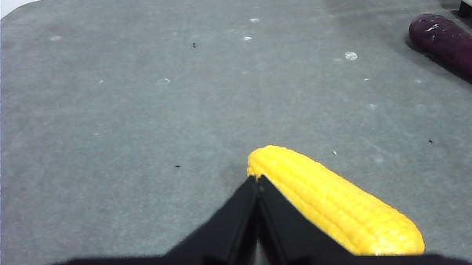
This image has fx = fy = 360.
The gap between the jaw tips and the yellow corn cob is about 93 mm.
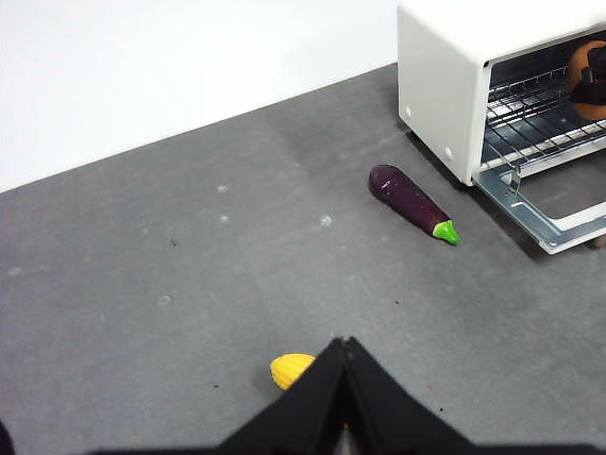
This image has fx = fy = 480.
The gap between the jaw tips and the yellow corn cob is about 363 mm.
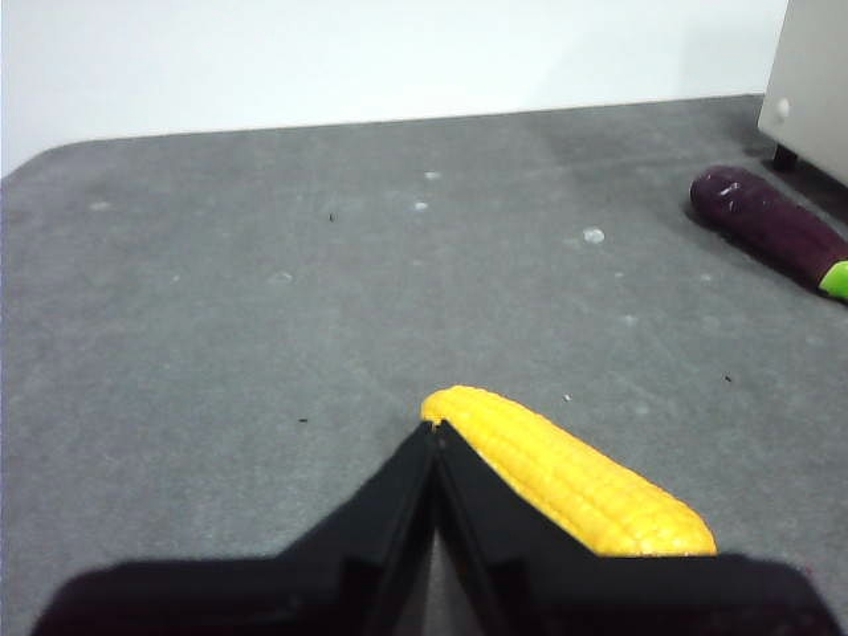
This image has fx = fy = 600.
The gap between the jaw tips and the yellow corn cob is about 99 mm.
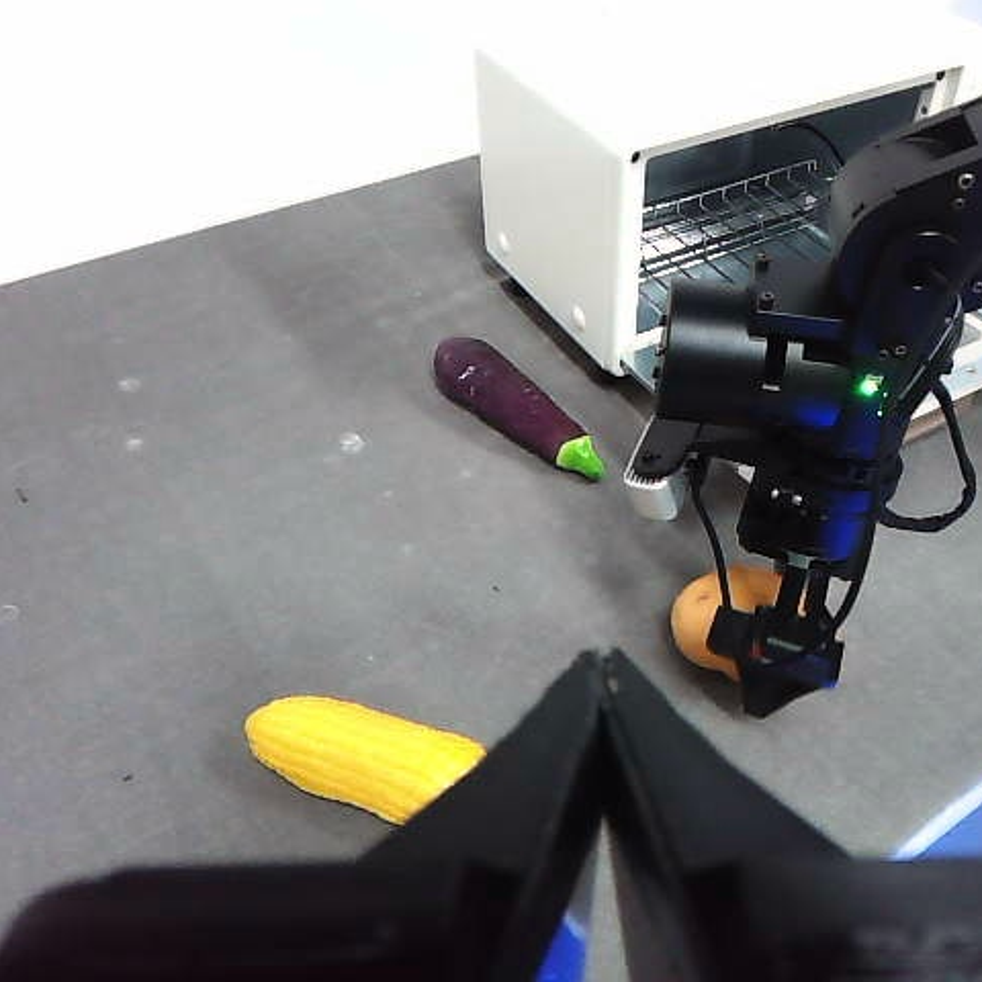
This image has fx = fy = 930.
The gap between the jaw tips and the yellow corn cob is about 349 mm.
